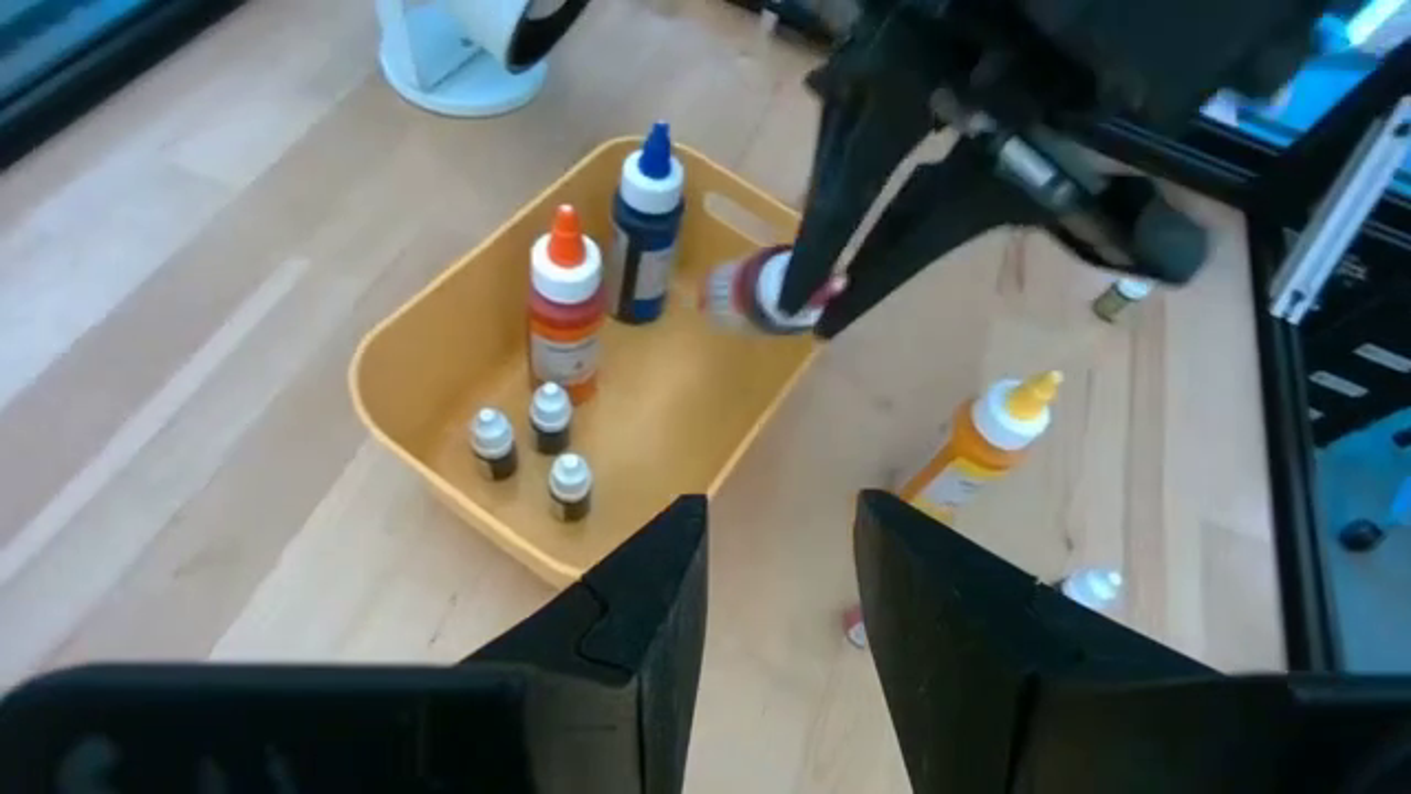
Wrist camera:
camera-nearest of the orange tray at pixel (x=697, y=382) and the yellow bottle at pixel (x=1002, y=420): The yellow bottle.
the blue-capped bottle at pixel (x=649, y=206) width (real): 1 in.
